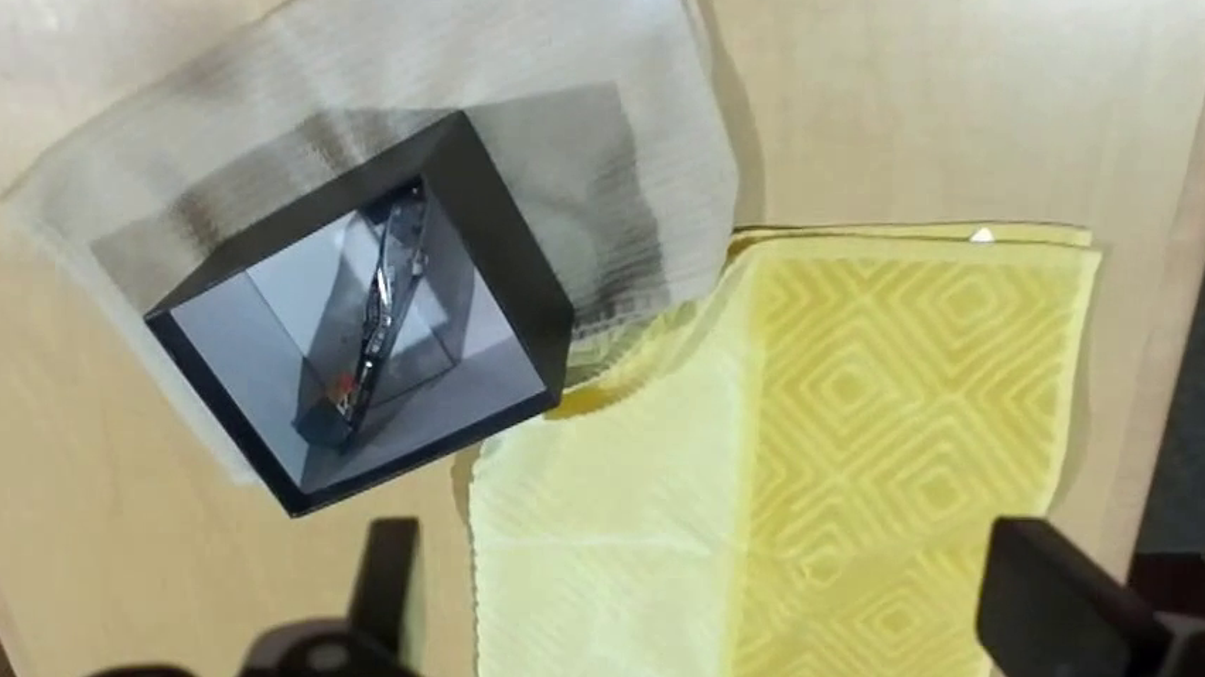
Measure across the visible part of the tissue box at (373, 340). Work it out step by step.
Actual span ≈ 14.8 cm
Opposite edges: (295, 199), (438, 457)
Span in the image = sqrt((438 - 295)^2 + (457 - 199)^2) = 295 px
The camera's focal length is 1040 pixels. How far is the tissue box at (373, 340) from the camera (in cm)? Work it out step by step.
Distance = focal length * actual span / span in the image = 1040 * 14.8 / 295 = 52.2 cm
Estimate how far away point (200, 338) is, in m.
0.497
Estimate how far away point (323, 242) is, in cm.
54.8
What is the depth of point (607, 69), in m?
0.492
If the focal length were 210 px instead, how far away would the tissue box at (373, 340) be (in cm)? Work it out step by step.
Distance = focal length * actual span / span in the image = 210 * 14.8 / 295 = 10.5 cm
